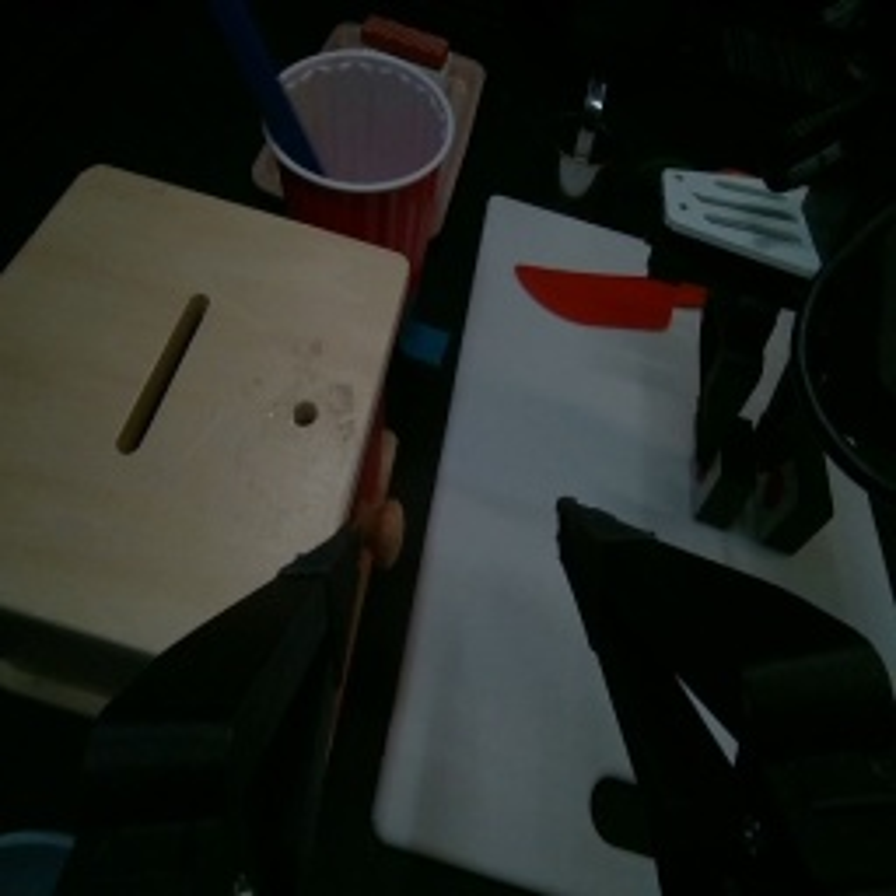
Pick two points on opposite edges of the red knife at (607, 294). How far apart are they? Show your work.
True span ~ 3.8 cm
Edges: (605, 328), (609, 275)
Apparent span = sqrt((609 - 605)**2 + (328 - 275)**2) = 53 px
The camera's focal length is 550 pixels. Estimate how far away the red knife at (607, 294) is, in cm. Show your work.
Distance from the camera = focal length * true span / apparent span = 550 * 3.8 / 53 = 39.4 cm
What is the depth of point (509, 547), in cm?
30.0
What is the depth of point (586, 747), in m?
0.260
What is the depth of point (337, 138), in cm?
31.9
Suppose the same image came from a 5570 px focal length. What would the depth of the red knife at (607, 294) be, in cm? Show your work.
Distance from the camera = focal length * true span / apparent span = 5570 * 3.8 / 53 = 399.4 cm
